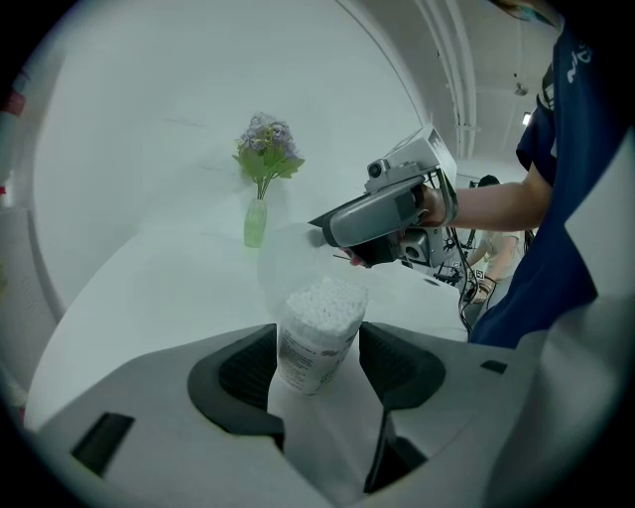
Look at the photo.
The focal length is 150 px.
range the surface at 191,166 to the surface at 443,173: 54.2cm
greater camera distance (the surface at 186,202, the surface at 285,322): the surface at 186,202
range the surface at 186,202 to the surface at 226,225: 14.2cm
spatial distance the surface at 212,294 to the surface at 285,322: 15.5cm
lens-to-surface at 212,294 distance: 17.7cm
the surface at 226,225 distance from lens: 43.5cm
